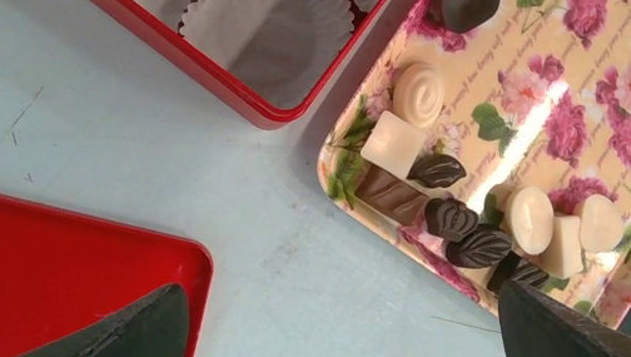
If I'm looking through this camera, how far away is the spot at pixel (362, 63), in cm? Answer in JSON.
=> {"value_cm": 29.5}
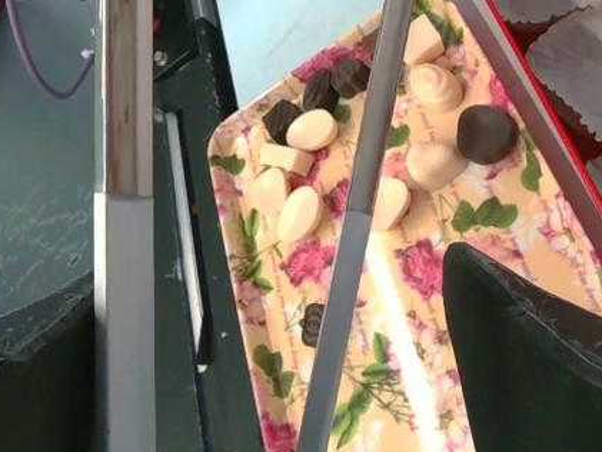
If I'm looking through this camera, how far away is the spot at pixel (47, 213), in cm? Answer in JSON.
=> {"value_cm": 61.7}
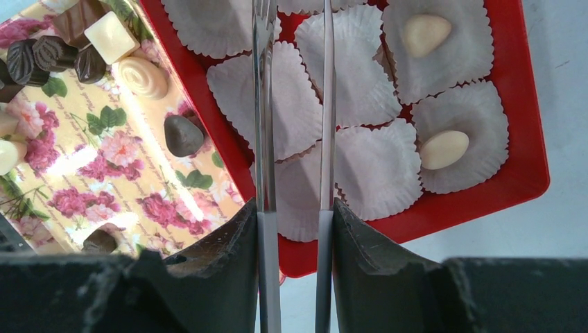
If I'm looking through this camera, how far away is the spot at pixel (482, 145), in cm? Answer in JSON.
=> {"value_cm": 24.0}
